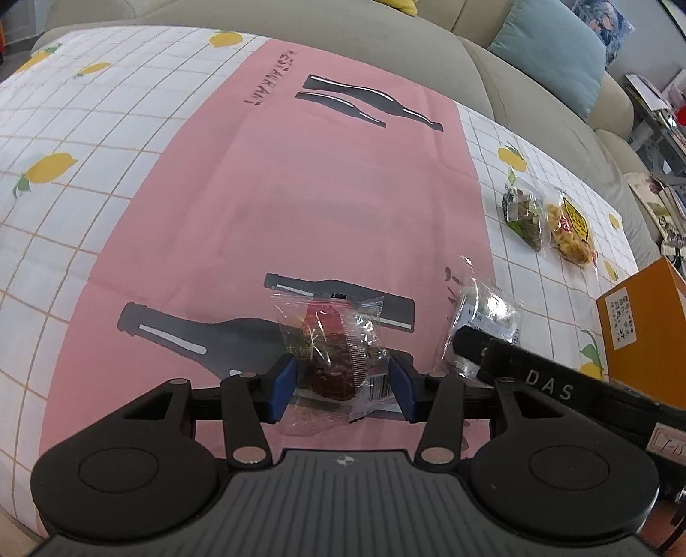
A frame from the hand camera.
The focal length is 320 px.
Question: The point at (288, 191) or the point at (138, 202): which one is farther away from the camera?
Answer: The point at (288, 191).

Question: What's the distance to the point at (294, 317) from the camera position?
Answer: 15.3 cm.

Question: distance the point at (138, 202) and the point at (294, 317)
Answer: 14.4 cm.

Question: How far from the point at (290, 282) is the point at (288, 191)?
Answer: 7.5 cm.

